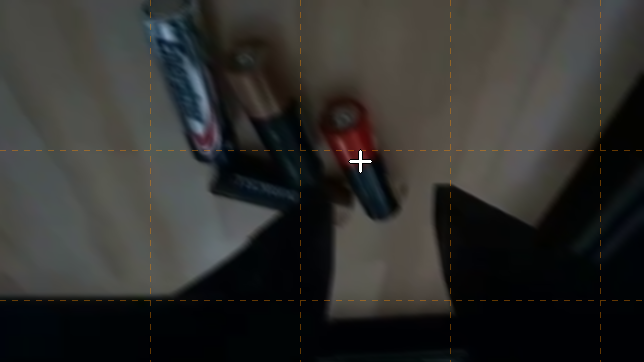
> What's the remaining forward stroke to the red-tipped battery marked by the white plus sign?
Approx. 2.7 cm
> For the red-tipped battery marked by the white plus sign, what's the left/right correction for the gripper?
Left by 0.4 cm
